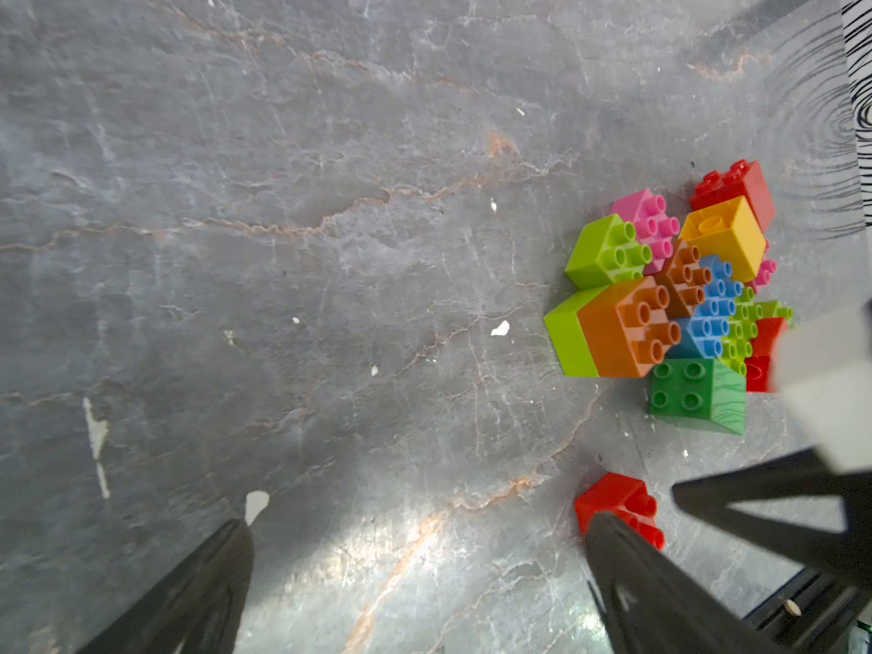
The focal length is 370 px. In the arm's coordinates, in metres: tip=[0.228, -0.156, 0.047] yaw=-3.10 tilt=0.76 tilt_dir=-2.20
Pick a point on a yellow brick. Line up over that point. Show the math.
Yellow brick: at (722, 230)
Spot straight below the gripper: (357, 491)
Offset right in the picture ~ 0.227 m
Offset up in the picture ~ 0.120 m
Picture right, in the arm's axes = (cos(yaw), sin(yaw)) = (cos(-3.10), sin(-3.10)) = (-0.999, -0.042)
Picture up, in the arm's axes = (-sin(yaw), cos(yaw)) = (0.042, -0.999)
Move = offset right * picture right + offset up * picture up = 0.227 * (-0.999, -0.042) + 0.120 * (0.042, -0.999) = (-0.222, -0.129) m
Target = tip + move = (0.228, -0.156) + (-0.222, -0.129) = (0.006, -0.285) m
Distance to move = sqrt((-0.222)**2 + (-0.129)**2) = 0.257 m
Already lined up (within 0.02 m)? 0.257 >= 0.02, so no
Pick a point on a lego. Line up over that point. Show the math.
Lego: at (697, 389)
Spot straight below the gripper: (357, 491)
Offset right in the picture ~ 0.184 m
Offset up in the picture ~ 0.029 m
Picture right, in the arm's axes = (cos(yaw), sin(yaw)) = (cos(-3.10), sin(-3.10)) = (-0.999, -0.042)
Picture up, in the arm's axes = (-sin(yaw), cos(yaw)) = (0.042, -0.999)
Move = offset right * picture right + offset up * picture up = 0.184 * (-0.999, -0.042) + 0.029 * (0.042, -0.999) = (-0.183, -0.037) m
Target = tip + move = (0.228, -0.156) + (-0.183, -0.037) = (0.045, -0.193) m
Distance to move = sqrt((-0.183)**2 + (-0.037)**2) = 0.187 m
Already lined up (within 0.02 m)? 0.187 >= 0.02, so no
